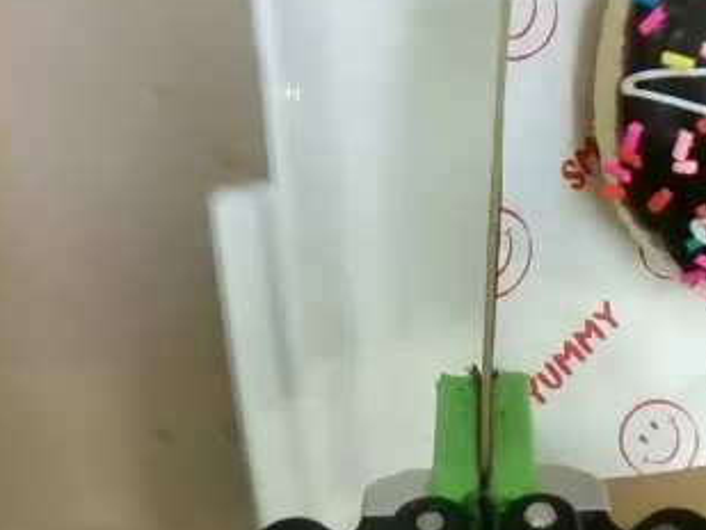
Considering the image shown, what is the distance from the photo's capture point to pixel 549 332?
151 mm

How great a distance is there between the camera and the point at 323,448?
0.221m

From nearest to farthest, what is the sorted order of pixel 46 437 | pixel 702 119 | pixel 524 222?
pixel 702 119 < pixel 524 222 < pixel 46 437

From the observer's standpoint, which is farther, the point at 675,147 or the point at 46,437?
the point at 46,437

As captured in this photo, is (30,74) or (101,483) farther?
(101,483)

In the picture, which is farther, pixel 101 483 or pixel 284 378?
pixel 101 483

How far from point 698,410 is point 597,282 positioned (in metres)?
0.038

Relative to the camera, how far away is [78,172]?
0.206 m

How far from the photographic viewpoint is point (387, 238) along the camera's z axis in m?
0.216

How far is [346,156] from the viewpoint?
0.684 ft

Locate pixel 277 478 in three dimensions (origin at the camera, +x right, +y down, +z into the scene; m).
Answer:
(-0.020, 0.055, 0.207)

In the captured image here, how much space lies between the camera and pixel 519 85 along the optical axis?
138 mm

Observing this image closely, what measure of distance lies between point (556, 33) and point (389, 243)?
0.092 meters

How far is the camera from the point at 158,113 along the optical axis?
20.6cm

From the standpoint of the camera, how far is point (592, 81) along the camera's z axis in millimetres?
138

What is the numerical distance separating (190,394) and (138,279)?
0.035 metres

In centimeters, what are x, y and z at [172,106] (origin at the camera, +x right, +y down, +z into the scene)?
(-4.7, -4.0, 20.6)

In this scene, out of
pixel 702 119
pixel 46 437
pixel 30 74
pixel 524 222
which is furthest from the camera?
pixel 46 437

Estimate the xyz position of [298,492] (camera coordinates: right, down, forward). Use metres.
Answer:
(-0.015, 0.060, 0.211)

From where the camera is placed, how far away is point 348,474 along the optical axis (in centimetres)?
22.7

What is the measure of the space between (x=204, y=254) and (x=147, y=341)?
0.029m

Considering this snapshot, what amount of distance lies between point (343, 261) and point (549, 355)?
76mm

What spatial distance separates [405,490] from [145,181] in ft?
0.410
